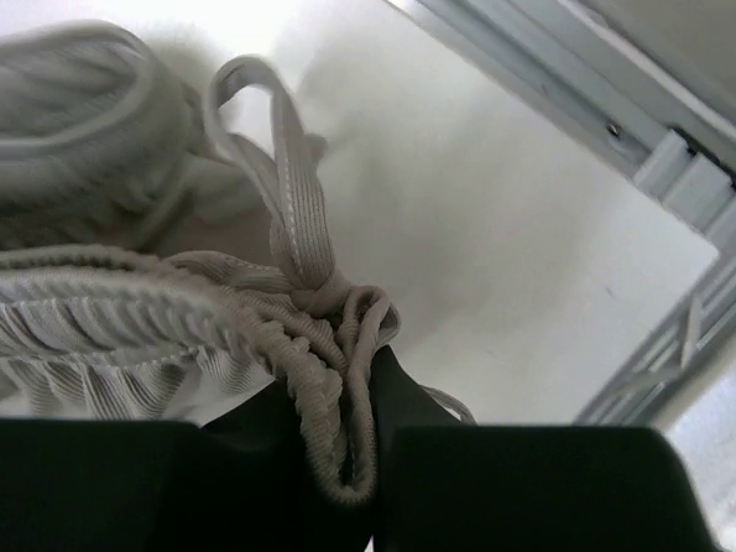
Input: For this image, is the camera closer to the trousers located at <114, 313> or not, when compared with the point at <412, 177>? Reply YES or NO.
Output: YES
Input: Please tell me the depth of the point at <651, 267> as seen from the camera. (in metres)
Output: Roughly 0.213 m.
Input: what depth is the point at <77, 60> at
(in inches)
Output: The camera is 5.8 in from the point at <77, 60>.
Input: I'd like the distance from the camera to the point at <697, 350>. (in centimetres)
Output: 23.7 cm.
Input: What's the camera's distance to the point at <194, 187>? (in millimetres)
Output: Somewhere near 171 mm.
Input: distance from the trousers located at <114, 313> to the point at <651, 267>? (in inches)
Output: About 8.3 in apart.
